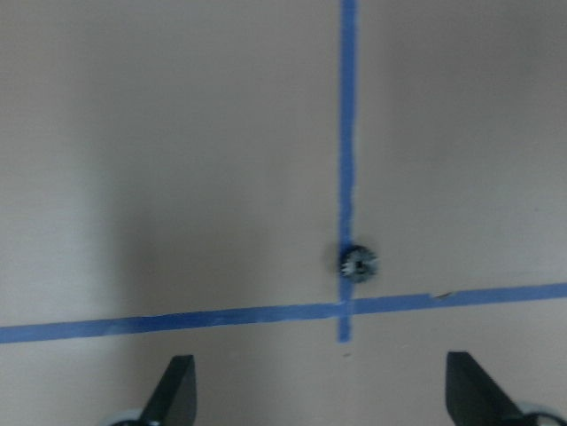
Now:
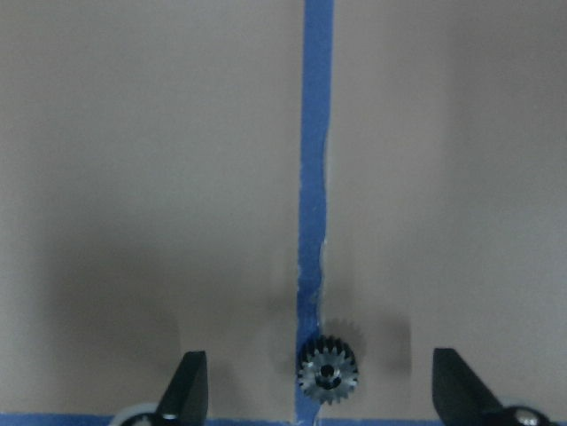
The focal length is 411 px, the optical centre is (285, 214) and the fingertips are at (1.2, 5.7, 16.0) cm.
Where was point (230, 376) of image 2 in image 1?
[297, 275]
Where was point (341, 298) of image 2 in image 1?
[365, 221]
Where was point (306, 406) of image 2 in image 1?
[345, 292]
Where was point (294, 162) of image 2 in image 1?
[334, 140]
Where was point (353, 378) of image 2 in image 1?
[375, 268]
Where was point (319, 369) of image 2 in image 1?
[354, 263]
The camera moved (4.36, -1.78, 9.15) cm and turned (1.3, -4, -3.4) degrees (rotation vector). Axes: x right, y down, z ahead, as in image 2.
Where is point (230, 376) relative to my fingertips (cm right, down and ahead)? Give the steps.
Match in image 1: (297, 275)
Lens distortion: small
Corrected for the turn = (297, 275) rotated by (-1.3, 4, 3.4) degrees = (322, 286)
Disparity in x = 322 - 230 = 92 px
Pixels from centre = 322 - 285 = 37 px
Depth = (focal length * move right - pixels from centre * move ahead) / disparity = (411 * 4.36 - 37 * 9.15) / 92 = (1791.96 - 338.55) / 92 = 1453.41 / 92 = 15.8 cm
Right of the camera = (x - centre x) * depth / focal length = (230 - 285) * 15.8 / 411 = -2.1 cm
Down from the camera = (y - centre y) * depth / focal length = (376 - 214) * 15.8 / 411 = 6.2 cm
Offset = (right, down, depth) - fingertips = (-2.1, 6.2, 15.8) - (1.2, 5.7, 16.0) = (-3.3, 0.5, -0.2) cm
Between the fingers? maybe
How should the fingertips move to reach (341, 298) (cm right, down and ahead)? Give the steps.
Match in image 1: (365, 221)
Lens distortion: small
Corrected for the turn = (365, 221) rotated by (-1.3, 4, 3.4) degrees = (394, 236)
Disparity in y = 236 - 298 = -62 px
Pixels from centre = 236 - 214 = 22 px
Depth = (focal length * move down - pixels from centre * move ahead) / disparity = (411 * (-1.78) - 22 * 9.15) / (-62) = (-731.58 - 201.3) / (-62) = -932.88 / (-62) = 15.0 cm
Right of the camera = (x - centre x) * depth / focal length = (341 - 285) * 15.0 / 411 = 2.0 cm
Down from the camera = (y - centre y) * depth / focal length = (298 - 214) * 15.0 / 411 = 3.1 cm
Offset = (right, down, depth) - fingertips = (2.0, 3.1, 15.0) - (1.2, 5.7, 16.0) = (0.8, -2.6, -1.0) cm
Between the fingers? no
